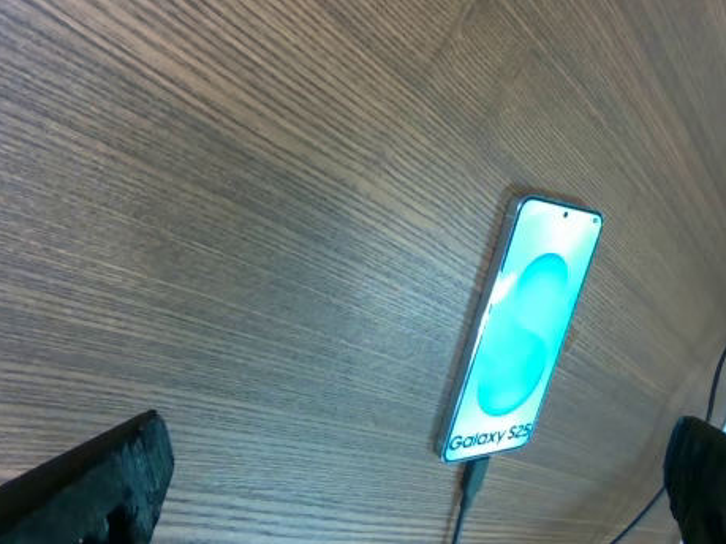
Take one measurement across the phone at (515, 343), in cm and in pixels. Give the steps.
Physical size ≈ 14.5 cm
Opposite edges: (480, 456), (560, 202)
Size in pixels = sqrt((560 - 480)^2 + (456 - 202)^2) = 266 px
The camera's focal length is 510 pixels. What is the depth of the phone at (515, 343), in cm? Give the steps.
Distance from the camera = focal length * physical size / size in pixels = 510 * 14.5 / 266 = 27.8 cm
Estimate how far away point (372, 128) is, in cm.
18.8
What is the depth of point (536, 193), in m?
0.254
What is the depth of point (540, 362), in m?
0.287
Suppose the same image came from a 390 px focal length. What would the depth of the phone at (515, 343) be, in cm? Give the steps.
Distance from the camera = focal length * physical size / size in pixels = 390 * 14.5 / 266 = 21.3 cm
